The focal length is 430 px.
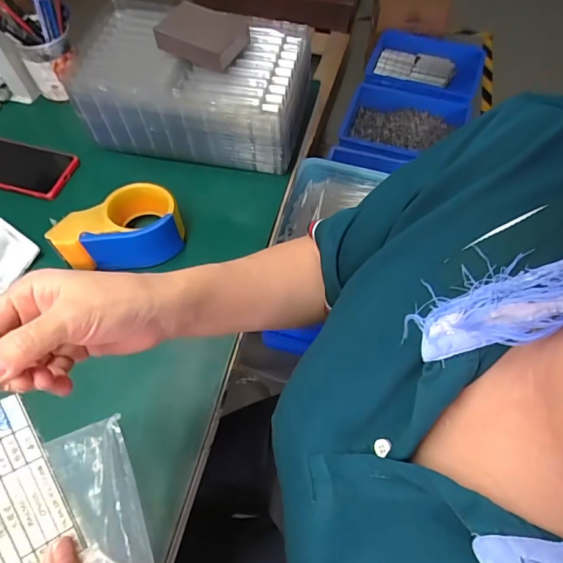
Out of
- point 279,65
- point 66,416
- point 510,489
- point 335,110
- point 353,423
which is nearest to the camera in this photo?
point 510,489

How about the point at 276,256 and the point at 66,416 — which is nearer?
the point at 276,256

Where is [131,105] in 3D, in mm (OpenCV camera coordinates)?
(-184, -216, 541)

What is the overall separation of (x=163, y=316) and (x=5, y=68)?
1.850ft

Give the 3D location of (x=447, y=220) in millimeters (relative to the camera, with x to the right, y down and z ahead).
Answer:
(93, -34, 239)

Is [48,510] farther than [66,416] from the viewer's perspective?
No

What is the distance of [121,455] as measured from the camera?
0.380 meters

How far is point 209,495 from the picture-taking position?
52.0cm

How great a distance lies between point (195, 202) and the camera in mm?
655

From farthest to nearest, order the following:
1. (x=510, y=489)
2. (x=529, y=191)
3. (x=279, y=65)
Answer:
(x=279, y=65)
(x=529, y=191)
(x=510, y=489)

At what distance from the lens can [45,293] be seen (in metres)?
0.256

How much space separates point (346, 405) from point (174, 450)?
1.200ft

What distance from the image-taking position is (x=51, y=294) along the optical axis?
0.843ft

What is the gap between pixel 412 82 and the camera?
1550 millimetres

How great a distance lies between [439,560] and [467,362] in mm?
97

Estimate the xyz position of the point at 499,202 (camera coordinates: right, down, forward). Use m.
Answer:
(0.113, -0.041, 0.220)

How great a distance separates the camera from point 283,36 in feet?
1.885

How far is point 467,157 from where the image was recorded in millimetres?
242

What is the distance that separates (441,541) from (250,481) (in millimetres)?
387

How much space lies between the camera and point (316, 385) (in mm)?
287

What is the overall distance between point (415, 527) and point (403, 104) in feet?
5.094

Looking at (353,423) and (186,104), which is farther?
(186,104)

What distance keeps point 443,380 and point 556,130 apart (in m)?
0.140
